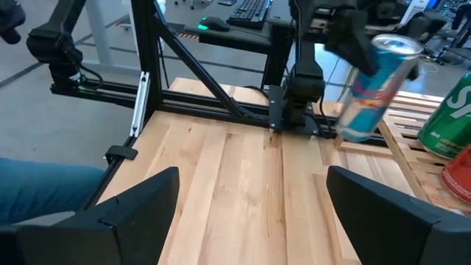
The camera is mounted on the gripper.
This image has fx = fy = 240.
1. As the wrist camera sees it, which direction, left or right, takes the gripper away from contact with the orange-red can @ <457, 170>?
left
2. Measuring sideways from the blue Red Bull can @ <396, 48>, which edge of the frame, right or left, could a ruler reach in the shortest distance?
right
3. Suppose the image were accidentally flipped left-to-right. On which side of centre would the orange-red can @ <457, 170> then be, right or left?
left
